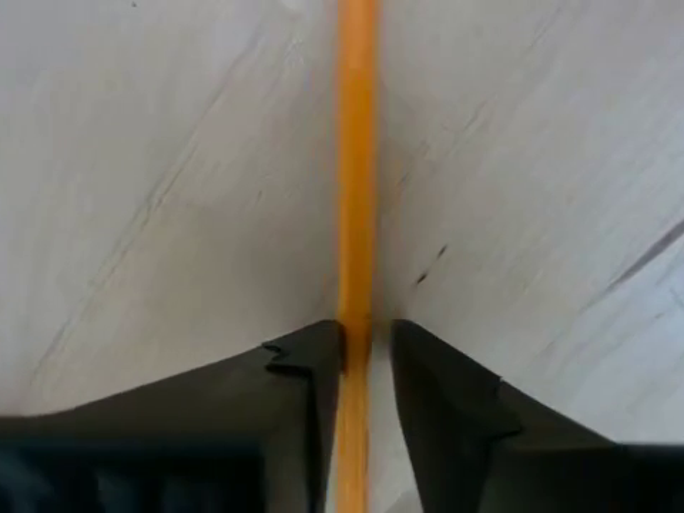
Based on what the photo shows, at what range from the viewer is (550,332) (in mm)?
110

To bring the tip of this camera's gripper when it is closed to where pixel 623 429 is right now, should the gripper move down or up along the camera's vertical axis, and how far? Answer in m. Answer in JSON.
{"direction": "down", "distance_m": 0.022}

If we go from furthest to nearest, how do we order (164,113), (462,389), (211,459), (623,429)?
(623,429)
(164,113)
(462,389)
(211,459)

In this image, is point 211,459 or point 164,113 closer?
point 211,459

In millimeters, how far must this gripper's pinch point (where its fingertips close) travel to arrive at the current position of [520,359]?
40

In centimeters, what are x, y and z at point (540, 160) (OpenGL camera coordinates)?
(4.1, 2.0, -10.0)

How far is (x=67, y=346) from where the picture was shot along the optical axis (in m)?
0.10

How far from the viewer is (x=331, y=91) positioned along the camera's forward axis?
0.308ft

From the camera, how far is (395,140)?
0.318 feet

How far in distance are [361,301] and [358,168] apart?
0.096 feet

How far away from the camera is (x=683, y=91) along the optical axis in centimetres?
9.8

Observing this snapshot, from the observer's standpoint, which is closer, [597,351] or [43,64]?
[43,64]

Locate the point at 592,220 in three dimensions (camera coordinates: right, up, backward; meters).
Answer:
(0.054, 0.008, -0.104)

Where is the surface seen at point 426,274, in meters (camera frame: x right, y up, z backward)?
(0.019, -0.004, -0.105)

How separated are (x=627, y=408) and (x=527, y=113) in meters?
0.07

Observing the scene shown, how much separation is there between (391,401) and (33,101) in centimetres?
10.4

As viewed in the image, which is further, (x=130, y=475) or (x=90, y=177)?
(x=90, y=177)

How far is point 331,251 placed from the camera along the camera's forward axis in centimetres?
10.2

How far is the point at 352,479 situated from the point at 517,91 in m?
0.10

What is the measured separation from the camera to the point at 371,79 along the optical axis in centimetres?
9.4

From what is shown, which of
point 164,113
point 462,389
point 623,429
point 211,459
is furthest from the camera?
point 623,429

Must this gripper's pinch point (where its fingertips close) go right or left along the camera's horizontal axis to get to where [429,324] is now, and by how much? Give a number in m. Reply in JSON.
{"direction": "right", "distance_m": 0.018}

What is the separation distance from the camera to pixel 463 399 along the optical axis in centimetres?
7.1

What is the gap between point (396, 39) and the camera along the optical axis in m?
0.09

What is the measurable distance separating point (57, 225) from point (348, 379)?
0.244 ft

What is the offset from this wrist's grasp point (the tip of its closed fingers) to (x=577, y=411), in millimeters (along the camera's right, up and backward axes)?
(55, -17, -6)

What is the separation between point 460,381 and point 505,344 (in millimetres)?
39
